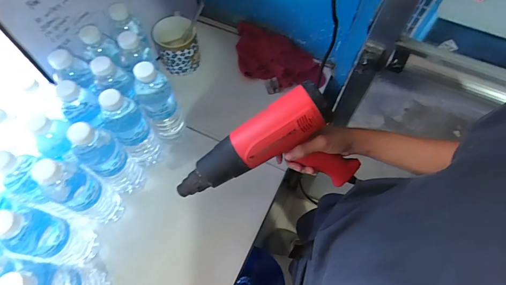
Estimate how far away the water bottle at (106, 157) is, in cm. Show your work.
Endpoints: (68, 127), (143, 184)
Actual size ≈ 15.6 cm
Apparent size = √((143 − 68)² + (184 − 127)²) = 94 px
Focal length ≈ 300 px
Distance from the camera = focal length × actual size / apparent size = 300 × 15.6 / 94 = 49.8 cm
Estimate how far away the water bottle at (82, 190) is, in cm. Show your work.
Endpoints: (32, 167), (123, 211)
Actual size ≈ 15.9 cm
Apparent size = √((123 − 32)² + (211 − 167)²) = 101 px
Distance from the camera = focal length × actual size / apparent size = 300 × 15.9 / 101 = 47.2 cm
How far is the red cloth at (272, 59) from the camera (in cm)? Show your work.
Endpoints: (236, 45), (318, 74)
Actual size ≈ 20.5 cm
Apparent size = √((318 − 236)² + (74 − 45)²) = 87 px
Distance from the camera = focal length × actual size / apparent size = 300 × 20.5 / 87 = 70.7 cm
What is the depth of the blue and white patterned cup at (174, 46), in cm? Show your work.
Endpoints: (176, 15), (176, 75)
Actual size ≈ 13.4 cm
Apparent size = 75 − 15 = 60 px
Distance from the camera = focal length × actual size / apparent size = 300 × 13.4 / 60 = 67.0 cm
